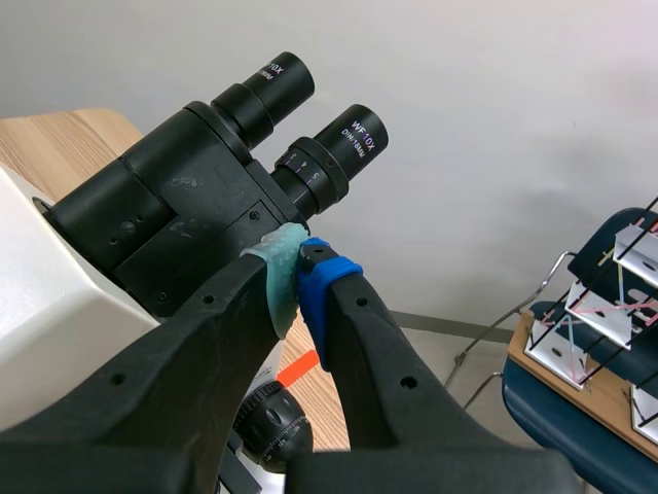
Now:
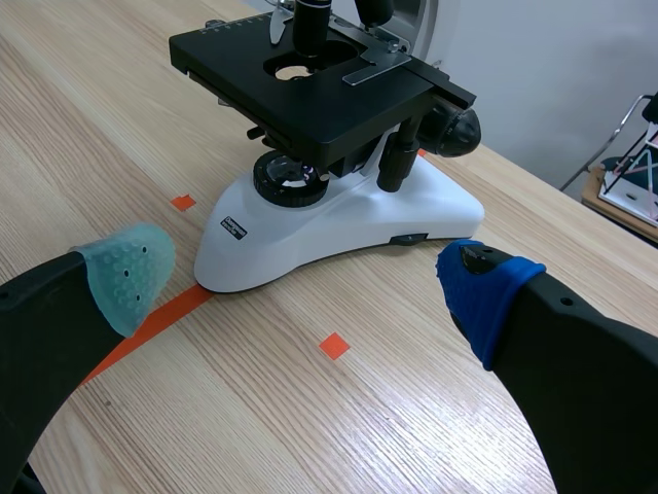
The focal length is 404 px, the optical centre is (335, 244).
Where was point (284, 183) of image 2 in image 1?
out of view
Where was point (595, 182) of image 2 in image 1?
[523, 333]
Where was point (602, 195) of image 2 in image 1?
[528, 350]
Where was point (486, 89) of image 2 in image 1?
[424, 222]
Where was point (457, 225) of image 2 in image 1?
out of view
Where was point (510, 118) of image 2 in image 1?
[448, 250]
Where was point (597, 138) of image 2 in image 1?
[531, 275]
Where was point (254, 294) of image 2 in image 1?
out of view
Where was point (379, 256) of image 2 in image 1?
out of view
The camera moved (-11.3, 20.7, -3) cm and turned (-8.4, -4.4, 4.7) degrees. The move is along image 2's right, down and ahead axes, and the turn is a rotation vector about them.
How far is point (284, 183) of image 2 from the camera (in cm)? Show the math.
In image 1: out of view, so can't triangulate
Depth by eye ≈ 32.8 cm
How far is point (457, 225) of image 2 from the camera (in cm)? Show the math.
In image 1: out of view, so can't triangulate
Depth by eye ≈ 41.4 cm
